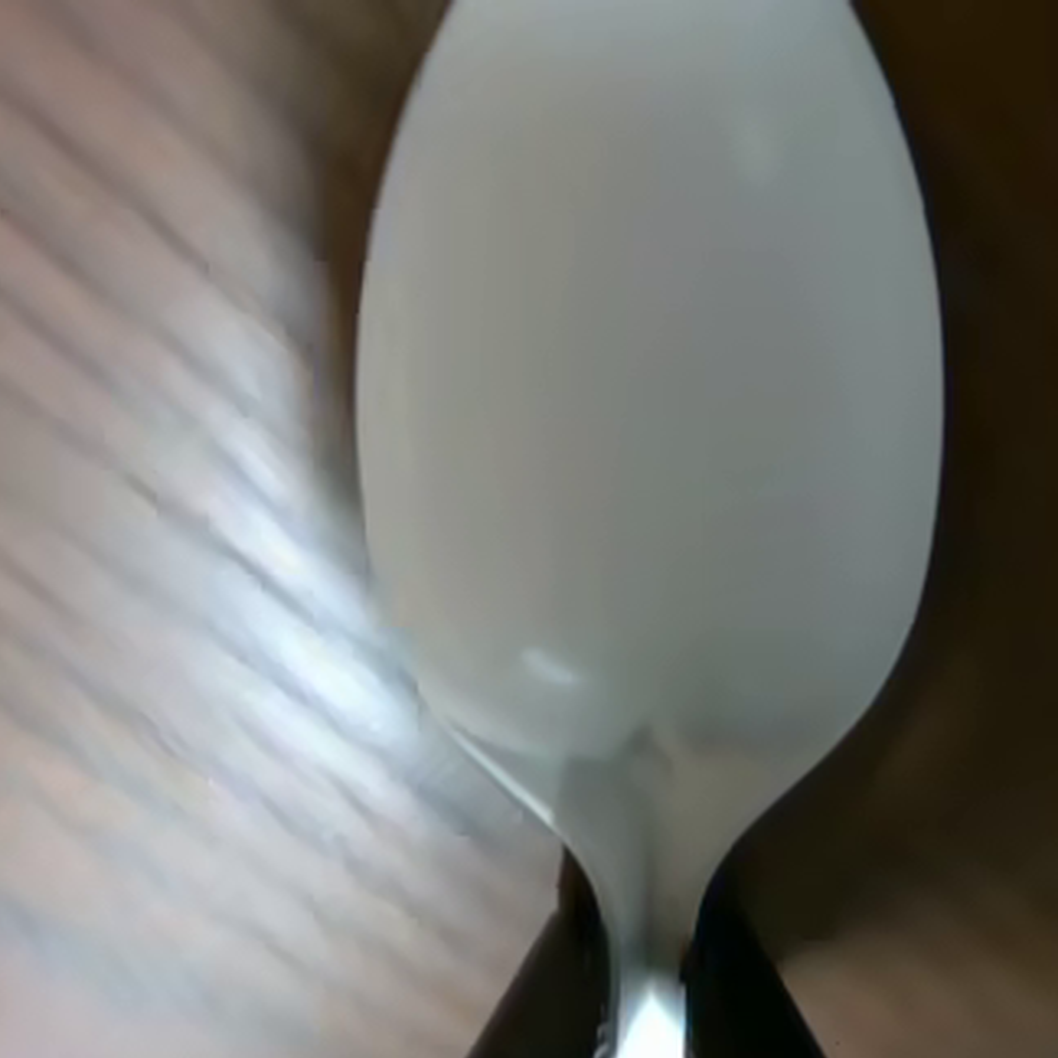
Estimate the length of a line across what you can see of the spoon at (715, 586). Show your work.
Actual size ≈ 3.7 cm
Edge pixels: (380, 586), (919, 586)
Size in the image = 919 - 380 = 539 px
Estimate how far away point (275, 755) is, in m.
0.086
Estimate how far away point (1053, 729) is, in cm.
8.2
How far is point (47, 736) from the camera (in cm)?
8.6
